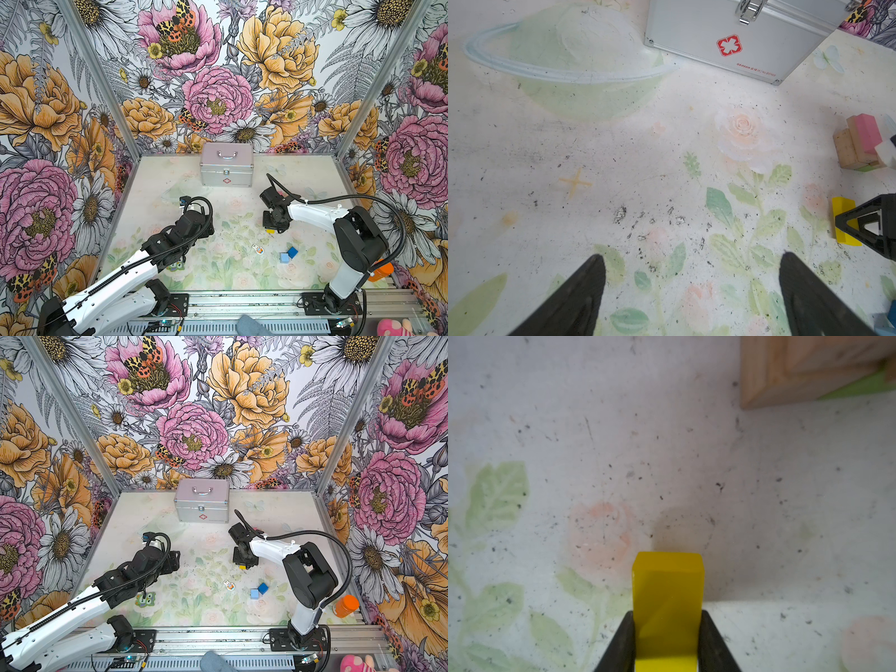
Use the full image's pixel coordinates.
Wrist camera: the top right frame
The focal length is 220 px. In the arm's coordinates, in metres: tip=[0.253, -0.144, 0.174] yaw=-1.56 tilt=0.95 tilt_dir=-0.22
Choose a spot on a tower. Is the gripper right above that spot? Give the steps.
Tower: pixel (855, 146)
Spot straight below the gripper: (645, 261)
Gap right in the image ≈ 0.326 m
Gap up in the image ≈ 0.158 m
Image right, in the arm's axes = (cos(yaw), sin(yaw)) = (cos(-1.56), sin(-1.56)) = (0.011, -1.000)
Image up, in the arm's axes = (-sin(yaw), cos(yaw)) = (1.000, 0.011)
Move = gap right × image right + gap up × image up = 0.326 × (0.011, -1.000) + 0.158 × (1.000, 0.011) = (0.162, -0.324) m
Goal = tip + move = (0.253, -0.144) + (0.162, -0.324) = (0.415, -0.468) m
Distance to move = √(0.162² + (-0.324)²) = 0.362 m
Lined up (within 0.02 m)? 0.362 ≥ 0.02, so no
